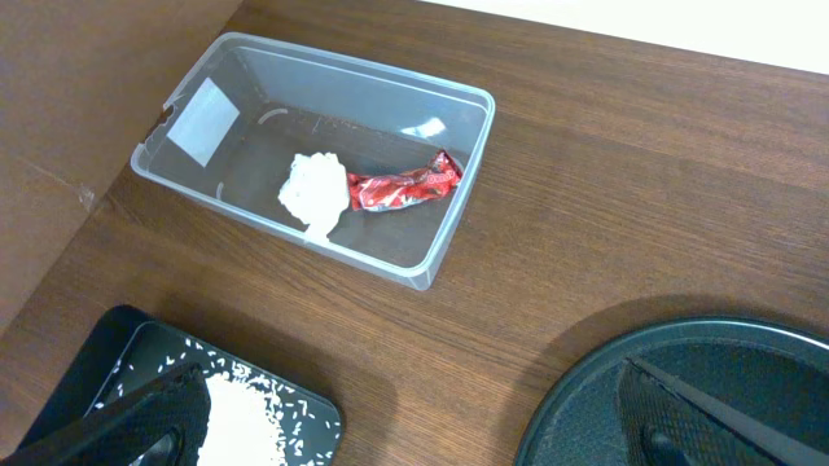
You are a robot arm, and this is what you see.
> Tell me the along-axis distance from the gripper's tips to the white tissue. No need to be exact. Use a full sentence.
Moving straight along its axis, the tool tip reaches the level of the white tissue after 0.34 metres.
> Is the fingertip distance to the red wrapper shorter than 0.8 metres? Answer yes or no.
yes
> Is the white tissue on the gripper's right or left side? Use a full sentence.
In this image, the white tissue sits on the gripper's left.
